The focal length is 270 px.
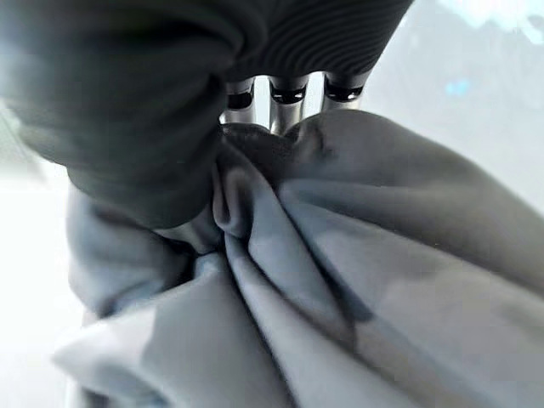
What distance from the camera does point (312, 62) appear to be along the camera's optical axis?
67 millimetres

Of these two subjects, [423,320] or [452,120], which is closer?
[423,320]

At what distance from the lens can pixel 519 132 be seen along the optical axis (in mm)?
373

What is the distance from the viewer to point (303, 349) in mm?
63

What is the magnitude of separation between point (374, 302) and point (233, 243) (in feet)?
0.135

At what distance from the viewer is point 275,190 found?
8.2 cm

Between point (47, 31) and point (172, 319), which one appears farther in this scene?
point (172, 319)

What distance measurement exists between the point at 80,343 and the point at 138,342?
21 mm

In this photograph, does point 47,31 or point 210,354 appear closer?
point 47,31

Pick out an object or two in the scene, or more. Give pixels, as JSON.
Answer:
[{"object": "bunched grey garment", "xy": [341, 280]}]

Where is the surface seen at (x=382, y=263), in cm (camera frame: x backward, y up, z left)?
(-6.6, -1.2, -3.1)

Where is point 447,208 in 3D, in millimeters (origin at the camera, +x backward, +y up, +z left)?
(-65, 2, -46)

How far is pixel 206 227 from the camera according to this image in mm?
81

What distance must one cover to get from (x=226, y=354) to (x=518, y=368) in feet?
0.205

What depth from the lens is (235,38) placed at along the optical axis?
44mm

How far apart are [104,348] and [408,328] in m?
0.077

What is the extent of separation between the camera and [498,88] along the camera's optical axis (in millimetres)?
375

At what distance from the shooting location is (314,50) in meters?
0.061
